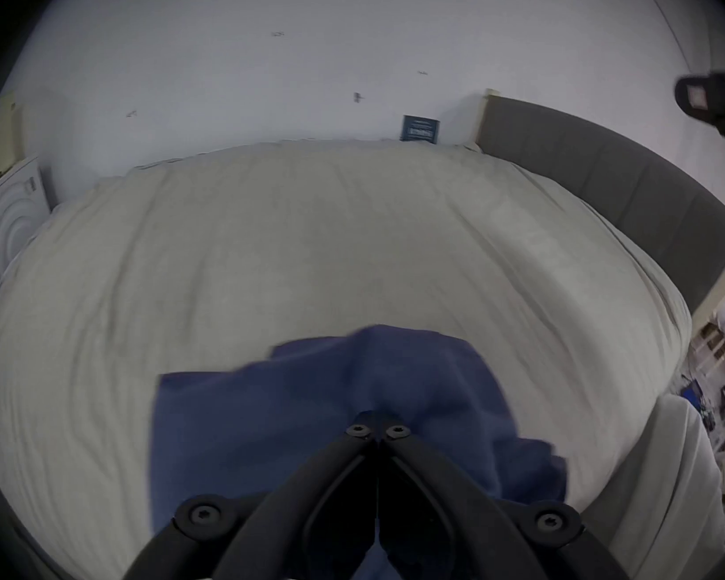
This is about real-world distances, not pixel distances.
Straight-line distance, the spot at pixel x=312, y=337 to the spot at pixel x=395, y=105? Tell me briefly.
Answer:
Estimated: 44.0 in.
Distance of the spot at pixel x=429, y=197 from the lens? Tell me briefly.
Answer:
Looks like 17.2 in.
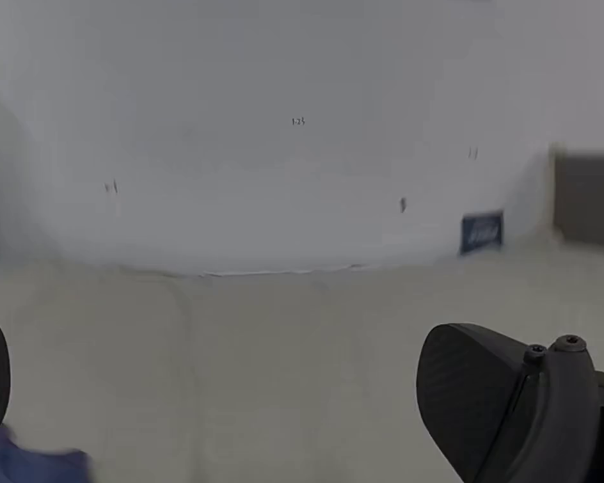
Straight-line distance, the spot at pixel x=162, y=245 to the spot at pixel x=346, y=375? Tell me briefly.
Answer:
Estimated: 32.3 in.
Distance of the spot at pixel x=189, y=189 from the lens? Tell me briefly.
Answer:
Looks like 44.6 in.
